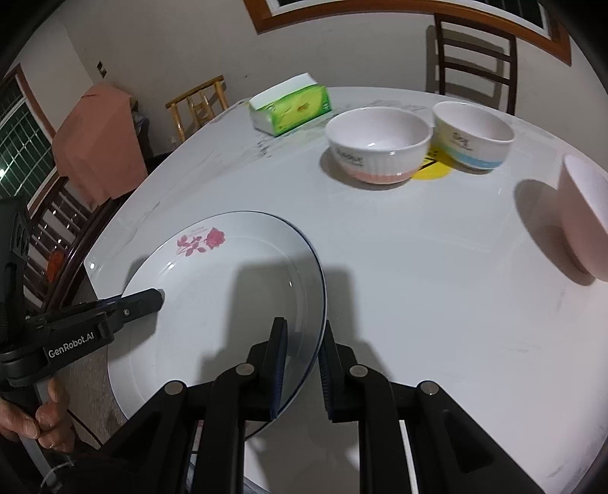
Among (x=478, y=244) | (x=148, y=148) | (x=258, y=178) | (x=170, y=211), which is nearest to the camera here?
(x=478, y=244)

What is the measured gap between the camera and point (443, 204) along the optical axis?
7.98 inches

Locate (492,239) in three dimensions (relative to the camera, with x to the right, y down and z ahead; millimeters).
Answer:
(184, -22, 166)

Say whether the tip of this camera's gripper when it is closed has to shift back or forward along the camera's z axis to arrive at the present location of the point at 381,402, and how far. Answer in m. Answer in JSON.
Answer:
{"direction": "back", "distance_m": 0.071}

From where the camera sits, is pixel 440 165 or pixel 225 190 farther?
pixel 225 190

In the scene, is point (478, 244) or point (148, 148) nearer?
point (478, 244)

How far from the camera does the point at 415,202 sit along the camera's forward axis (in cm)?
21.3

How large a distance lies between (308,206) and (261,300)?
0.447 ft

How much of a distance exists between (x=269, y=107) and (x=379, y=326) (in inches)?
14.78

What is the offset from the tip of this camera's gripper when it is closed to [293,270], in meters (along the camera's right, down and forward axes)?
(-0.005, -0.032, 0.014)

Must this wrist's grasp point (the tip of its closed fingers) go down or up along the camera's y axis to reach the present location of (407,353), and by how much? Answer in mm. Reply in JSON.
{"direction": "down", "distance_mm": 28}

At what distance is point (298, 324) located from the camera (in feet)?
0.414

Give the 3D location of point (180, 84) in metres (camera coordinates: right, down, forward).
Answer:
(-0.873, -1.298, 1.156)

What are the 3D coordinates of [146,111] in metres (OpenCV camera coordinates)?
(-1.445, -1.417, 1.484)

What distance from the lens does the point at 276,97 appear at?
0.336m

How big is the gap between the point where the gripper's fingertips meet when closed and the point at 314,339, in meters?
0.025

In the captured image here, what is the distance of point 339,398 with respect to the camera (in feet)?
0.222

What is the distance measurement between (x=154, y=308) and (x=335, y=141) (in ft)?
0.711

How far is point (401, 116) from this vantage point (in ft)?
0.714

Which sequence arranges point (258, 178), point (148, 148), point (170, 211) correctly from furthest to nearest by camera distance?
point (148, 148)
point (170, 211)
point (258, 178)

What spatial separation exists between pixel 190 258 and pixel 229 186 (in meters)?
0.176

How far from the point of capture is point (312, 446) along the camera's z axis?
12.5cm

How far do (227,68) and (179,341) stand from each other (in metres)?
1.512

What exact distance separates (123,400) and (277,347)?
0.412ft

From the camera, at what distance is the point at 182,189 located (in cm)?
36.6

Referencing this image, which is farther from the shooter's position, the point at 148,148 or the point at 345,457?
the point at 148,148

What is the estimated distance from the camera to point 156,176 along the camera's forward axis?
0.465 m
